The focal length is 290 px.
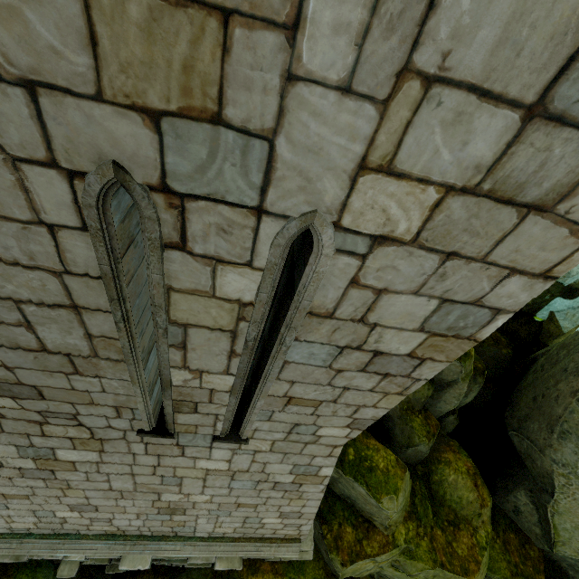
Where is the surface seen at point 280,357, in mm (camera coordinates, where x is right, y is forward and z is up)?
(-81, 2459, -580)

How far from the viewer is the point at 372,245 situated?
1.64 meters

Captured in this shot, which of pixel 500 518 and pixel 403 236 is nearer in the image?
pixel 403 236

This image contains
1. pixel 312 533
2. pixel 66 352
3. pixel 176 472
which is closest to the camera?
pixel 66 352

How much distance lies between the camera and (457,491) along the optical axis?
8.89 meters

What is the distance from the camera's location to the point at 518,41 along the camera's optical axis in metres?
1.00

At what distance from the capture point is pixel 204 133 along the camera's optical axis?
3.97ft

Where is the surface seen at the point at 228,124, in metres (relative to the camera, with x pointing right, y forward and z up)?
(-0.25, 1.18, 0.67)

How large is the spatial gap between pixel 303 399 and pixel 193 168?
255 cm

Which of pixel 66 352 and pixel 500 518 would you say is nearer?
pixel 66 352

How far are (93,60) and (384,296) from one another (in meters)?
1.82

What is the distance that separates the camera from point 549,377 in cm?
908

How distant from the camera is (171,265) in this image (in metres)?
1.74

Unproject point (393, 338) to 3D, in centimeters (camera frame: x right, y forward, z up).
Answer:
(82, 229, -39)

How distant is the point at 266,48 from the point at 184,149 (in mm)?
507

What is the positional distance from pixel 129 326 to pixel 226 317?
30.1 inches

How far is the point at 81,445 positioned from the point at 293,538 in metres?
5.69

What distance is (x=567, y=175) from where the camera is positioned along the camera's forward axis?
4.40ft

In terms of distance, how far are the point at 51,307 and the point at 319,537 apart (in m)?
8.85

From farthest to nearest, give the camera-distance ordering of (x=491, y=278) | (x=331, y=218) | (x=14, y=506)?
(x=14, y=506), (x=491, y=278), (x=331, y=218)

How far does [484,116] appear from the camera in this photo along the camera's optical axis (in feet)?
3.82

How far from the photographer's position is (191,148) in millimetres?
1254
